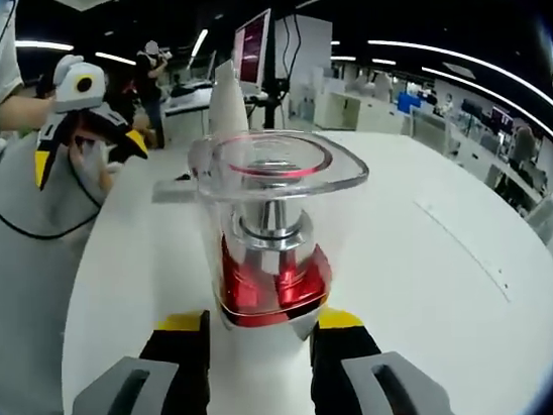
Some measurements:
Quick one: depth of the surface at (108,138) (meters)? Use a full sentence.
The camera sees the surface at (108,138) at a depth of 0.224 meters.

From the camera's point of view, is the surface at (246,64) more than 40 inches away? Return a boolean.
False

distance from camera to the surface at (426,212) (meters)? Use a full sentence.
The distance from the camera to the surface at (426,212) is 0.340 meters.

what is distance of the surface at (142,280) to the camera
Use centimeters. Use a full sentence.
From the lens, the surface at (142,280) is about 19.5 centimeters away.

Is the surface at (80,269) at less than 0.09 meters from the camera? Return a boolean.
False

